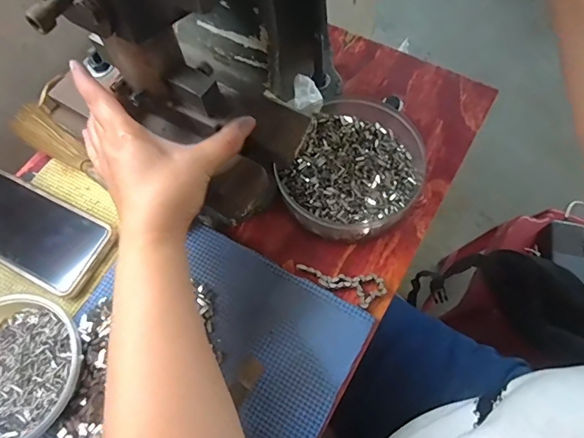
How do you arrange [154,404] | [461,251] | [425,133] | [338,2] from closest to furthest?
[154,404]
[425,133]
[338,2]
[461,251]

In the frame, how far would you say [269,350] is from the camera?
14.65 inches

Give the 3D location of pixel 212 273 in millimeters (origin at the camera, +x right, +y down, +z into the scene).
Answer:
(-73, 50, 399)

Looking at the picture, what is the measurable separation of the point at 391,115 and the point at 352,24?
1.783 ft

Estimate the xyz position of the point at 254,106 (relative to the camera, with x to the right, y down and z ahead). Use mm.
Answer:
(-33, -98, 382)

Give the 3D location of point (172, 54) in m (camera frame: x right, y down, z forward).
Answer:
(-0.087, -0.119, 0.316)

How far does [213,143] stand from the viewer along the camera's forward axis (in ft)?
1.062

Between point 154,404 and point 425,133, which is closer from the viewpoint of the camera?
point 154,404

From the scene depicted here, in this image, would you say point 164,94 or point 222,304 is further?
point 222,304

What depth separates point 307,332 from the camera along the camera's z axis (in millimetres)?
378

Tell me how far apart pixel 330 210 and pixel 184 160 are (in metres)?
0.155

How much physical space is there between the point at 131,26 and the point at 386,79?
316mm

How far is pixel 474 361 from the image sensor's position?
0.496 m

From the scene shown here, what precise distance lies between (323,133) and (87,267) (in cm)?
25.8

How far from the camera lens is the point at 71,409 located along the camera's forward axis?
355 mm

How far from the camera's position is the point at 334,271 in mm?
407

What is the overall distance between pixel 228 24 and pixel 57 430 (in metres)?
0.367

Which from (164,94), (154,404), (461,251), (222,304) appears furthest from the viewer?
(461,251)

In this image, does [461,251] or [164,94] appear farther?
[461,251]

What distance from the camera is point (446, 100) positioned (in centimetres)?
47.8

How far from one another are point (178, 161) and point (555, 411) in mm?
277

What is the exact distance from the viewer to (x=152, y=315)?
27.2cm

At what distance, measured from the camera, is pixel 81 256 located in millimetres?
400
